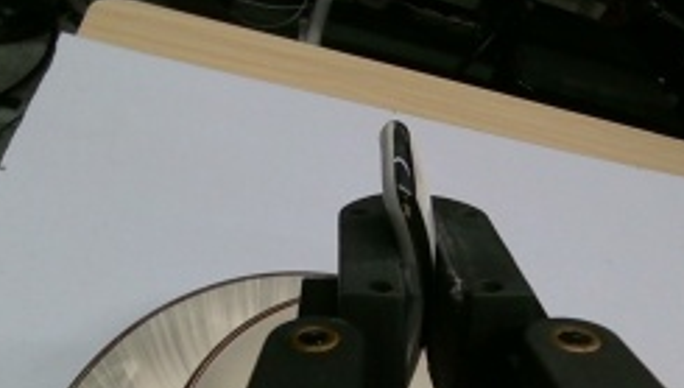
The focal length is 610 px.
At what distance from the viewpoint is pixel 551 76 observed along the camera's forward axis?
1.101 metres

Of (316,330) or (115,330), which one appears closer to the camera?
(316,330)

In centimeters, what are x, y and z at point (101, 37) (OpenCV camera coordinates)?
(-15.5, -10.0, 40.9)

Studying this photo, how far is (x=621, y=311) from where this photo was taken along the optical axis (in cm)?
30.8

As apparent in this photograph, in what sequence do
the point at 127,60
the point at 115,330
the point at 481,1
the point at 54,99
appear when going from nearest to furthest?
the point at 115,330 < the point at 54,99 < the point at 127,60 < the point at 481,1

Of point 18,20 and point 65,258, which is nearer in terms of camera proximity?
point 65,258

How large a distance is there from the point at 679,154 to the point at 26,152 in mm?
514

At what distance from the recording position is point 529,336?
73mm

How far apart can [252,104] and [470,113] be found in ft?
0.632

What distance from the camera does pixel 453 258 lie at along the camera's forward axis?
0.090 metres

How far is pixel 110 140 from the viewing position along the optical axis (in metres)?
0.301

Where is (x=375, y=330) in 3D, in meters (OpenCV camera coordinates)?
(0.005, 0.019, 0.081)

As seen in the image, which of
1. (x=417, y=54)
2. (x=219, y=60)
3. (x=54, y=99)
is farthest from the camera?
(x=417, y=54)

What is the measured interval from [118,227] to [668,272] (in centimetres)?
30.1

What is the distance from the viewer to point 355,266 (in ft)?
0.292

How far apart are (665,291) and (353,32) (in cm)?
177.7

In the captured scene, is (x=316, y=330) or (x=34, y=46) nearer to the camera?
(x=316, y=330)

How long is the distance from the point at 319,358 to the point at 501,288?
0.094 ft

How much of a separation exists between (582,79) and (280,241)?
992 millimetres

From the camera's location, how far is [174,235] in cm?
26.9

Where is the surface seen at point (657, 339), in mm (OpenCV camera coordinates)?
(164, 75, 302)

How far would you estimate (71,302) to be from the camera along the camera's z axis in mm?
229

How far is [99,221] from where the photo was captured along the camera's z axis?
26.2cm
